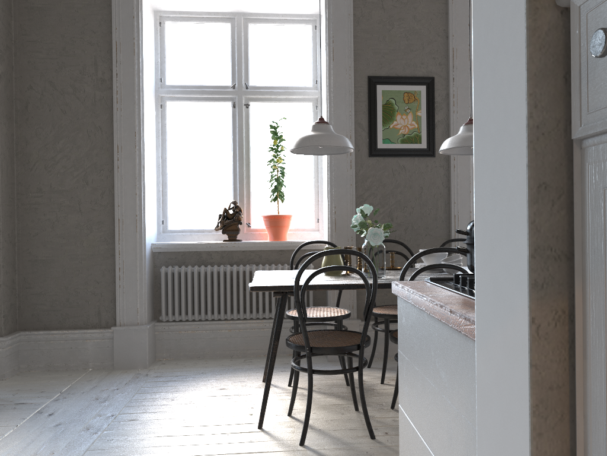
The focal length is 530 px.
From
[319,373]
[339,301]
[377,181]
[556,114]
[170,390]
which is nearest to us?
[556,114]

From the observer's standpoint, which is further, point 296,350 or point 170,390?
point 170,390

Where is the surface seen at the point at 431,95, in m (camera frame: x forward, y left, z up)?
(4.04, -0.81, 1.02)

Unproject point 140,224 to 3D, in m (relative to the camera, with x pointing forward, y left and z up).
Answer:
(3.84, 1.36, 0.03)

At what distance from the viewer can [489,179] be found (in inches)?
28.8

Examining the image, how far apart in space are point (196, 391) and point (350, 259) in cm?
126

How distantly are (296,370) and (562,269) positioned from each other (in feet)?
7.65

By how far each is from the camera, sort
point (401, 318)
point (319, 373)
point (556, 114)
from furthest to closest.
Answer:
1. point (319, 373)
2. point (401, 318)
3. point (556, 114)

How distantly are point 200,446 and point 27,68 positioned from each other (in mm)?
2990

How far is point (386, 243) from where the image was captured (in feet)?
13.2

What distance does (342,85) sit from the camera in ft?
13.0

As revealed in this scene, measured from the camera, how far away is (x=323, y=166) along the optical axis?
13.9 feet

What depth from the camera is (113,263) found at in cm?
384

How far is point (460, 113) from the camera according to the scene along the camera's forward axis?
4048 mm

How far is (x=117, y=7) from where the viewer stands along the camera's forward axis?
3.81 meters

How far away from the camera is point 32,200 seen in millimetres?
3794

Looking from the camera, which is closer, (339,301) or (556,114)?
(556,114)

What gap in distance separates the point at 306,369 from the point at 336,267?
524 millimetres

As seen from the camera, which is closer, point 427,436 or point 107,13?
point 427,436

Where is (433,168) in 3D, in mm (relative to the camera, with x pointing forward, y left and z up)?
(4059, -826, 461)

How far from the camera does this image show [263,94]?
14.1ft

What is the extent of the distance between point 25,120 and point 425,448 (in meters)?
3.72

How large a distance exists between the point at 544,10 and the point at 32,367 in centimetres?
414
